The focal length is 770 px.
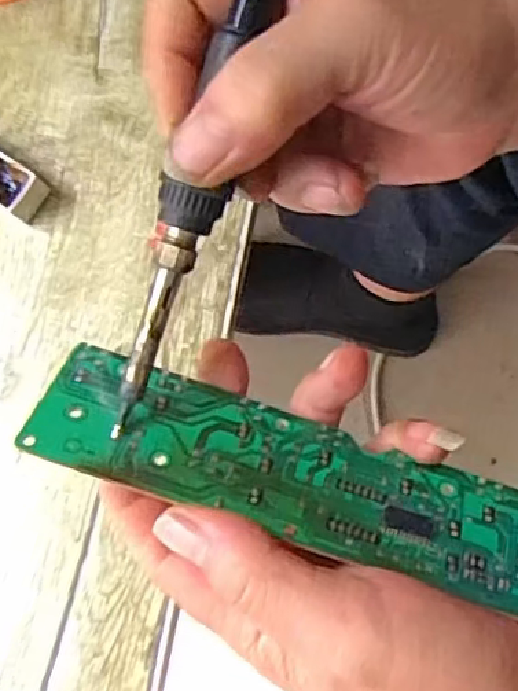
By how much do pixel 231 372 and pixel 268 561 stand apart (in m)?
0.070

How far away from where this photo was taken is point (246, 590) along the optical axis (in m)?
0.213

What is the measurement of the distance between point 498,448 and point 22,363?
57.5 cm

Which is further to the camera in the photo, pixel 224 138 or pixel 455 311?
pixel 455 311

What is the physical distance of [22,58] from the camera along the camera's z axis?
14.27 inches

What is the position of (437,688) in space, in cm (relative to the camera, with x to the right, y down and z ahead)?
(4.7, 9.1, 20.4)

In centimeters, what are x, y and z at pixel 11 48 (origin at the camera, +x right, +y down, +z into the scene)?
(-11.5, -13.9, 36.4)

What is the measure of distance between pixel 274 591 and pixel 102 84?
0.250 metres

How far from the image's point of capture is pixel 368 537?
0.233 meters

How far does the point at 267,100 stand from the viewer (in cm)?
20.1

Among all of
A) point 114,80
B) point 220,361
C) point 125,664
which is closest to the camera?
point 220,361

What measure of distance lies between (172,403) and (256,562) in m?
0.064

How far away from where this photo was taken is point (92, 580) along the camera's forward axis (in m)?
0.306

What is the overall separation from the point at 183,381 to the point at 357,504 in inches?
2.79

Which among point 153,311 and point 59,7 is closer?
point 153,311

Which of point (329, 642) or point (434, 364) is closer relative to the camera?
point (329, 642)

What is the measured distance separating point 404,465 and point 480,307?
22.74 inches

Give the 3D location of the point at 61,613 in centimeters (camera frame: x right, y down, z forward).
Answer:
(-7.6, 10.4, 30.6)

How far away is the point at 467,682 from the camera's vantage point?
0.675ft

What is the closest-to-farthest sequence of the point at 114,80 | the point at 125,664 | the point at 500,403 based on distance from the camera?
1. the point at 125,664
2. the point at 114,80
3. the point at 500,403

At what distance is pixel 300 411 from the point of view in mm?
263

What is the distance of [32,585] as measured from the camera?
0.308m

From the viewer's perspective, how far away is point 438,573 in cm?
23.0
